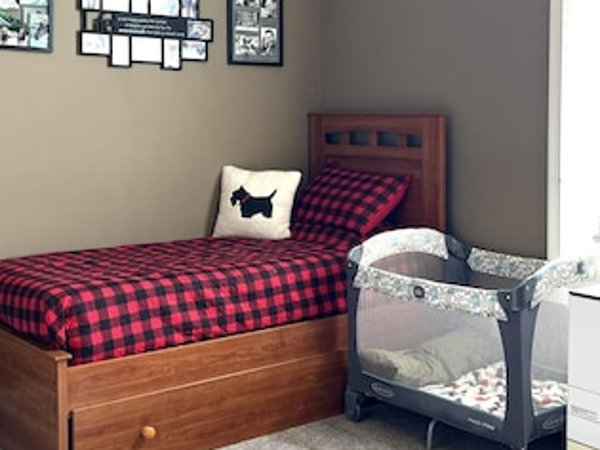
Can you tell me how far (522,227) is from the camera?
3.91 meters

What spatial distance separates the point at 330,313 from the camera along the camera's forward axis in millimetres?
3840

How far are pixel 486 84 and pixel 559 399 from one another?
140cm

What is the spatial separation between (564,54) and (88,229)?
2201 millimetres

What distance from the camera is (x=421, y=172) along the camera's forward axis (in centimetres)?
421

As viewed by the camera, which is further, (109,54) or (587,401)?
(109,54)

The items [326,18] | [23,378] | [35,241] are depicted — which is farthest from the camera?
[326,18]

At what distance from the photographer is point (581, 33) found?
3656 mm

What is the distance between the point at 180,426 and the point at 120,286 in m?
0.55

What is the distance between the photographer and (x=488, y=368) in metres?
3.37

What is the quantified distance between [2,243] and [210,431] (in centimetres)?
125

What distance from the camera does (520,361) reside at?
10.2 feet

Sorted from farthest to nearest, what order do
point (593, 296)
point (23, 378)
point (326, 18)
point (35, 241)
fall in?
1. point (326, 18)
2. point (35, 241)
3. point (23, 378)
4. point (593, 296)

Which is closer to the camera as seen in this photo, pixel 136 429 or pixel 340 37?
pixel 136 429

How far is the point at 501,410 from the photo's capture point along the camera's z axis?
323cm

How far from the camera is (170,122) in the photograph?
173 inches

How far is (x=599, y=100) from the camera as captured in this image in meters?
3.62

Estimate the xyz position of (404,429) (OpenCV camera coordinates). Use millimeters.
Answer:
(413, 797, 3699)

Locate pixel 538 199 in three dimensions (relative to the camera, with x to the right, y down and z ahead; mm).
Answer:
(991, -107, 3828)

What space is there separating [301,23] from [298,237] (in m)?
1.18

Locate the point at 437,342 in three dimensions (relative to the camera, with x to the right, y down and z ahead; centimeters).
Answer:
(51, 43, 349)

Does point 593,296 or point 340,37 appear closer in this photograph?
point 593,296

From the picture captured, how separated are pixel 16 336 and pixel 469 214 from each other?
6.44 feet
